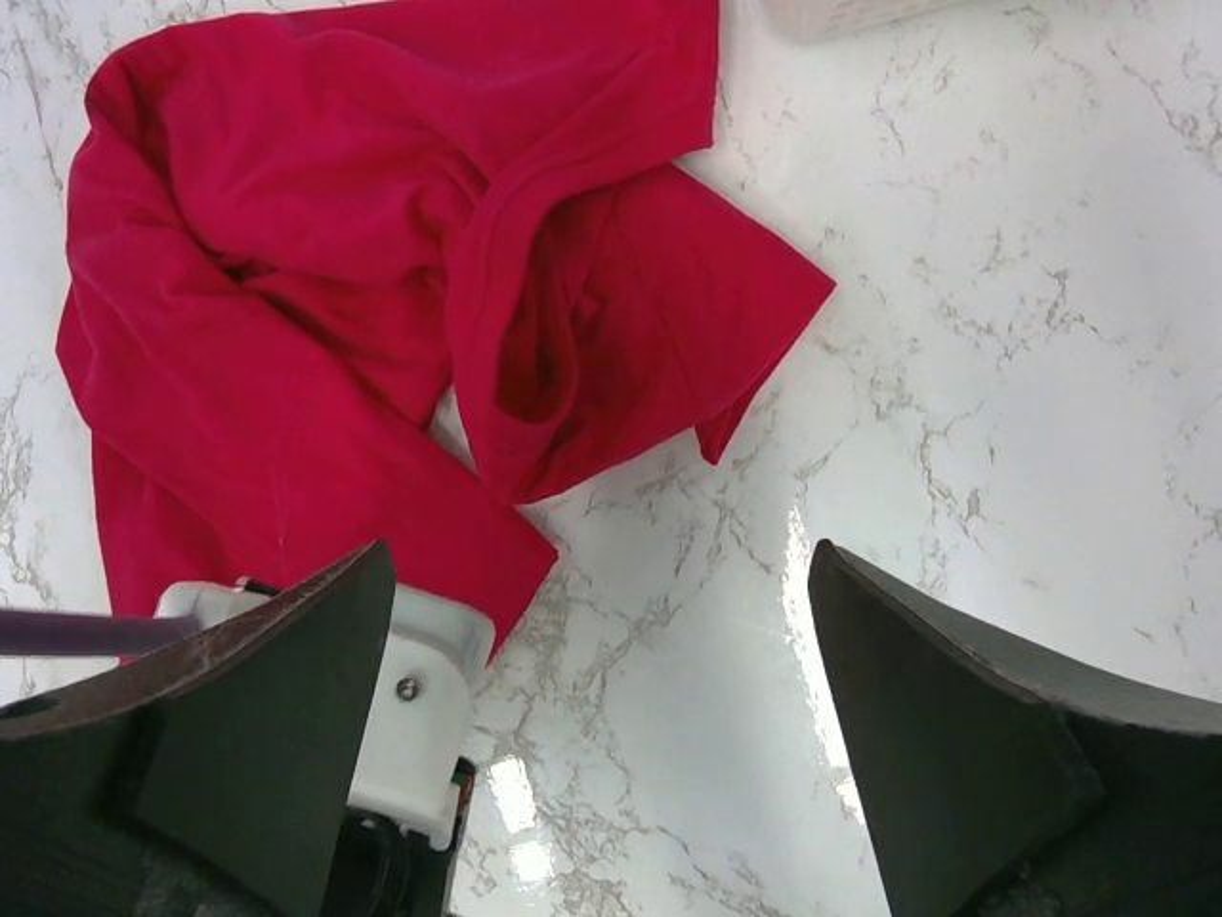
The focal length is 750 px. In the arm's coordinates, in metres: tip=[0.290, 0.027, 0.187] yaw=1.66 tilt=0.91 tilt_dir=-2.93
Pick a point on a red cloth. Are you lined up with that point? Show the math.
Red cloth: pixel (340, 211)
Going straight down, the gripper lands at: (664, 522)
Offset right in the image ≈ -0.125 m
Offset up in the image ≈ 0.127 m
Image right, in the arm's axes = (cos(yaw), sin(yaw)) = (cos(1.66), sin(1.66)) = (-0.089, 0.996)
Image up, in the arm's axes = (-sin(yaw), cos(yaw)) = (-0.996, -0.089)
Move = offset right × image right + offset up × image up = -0.125 × (-0.089, 0.996) + 0.127 × (-0.996, -0.089) = (-0.115, -0.136) m
Goal = tip + move = (0.290, 0.027) + (-0.115, -0.136) = (0.175, -0.109) m
Distance to move = √((-0.115)² + (-0.136)²) = 0.178 m
Lined up (within 0.02 m)? 0.178 ≥ 0.02, so no
